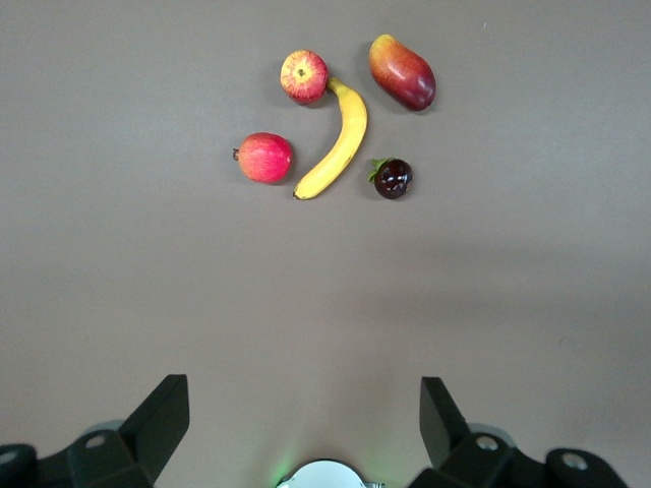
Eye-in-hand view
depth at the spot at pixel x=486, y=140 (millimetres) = 619
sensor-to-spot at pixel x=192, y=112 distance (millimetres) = 628
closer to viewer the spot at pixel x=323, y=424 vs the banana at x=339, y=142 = banana at x=339, y=142
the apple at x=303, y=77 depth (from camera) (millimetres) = 554
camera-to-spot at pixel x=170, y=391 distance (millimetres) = 134
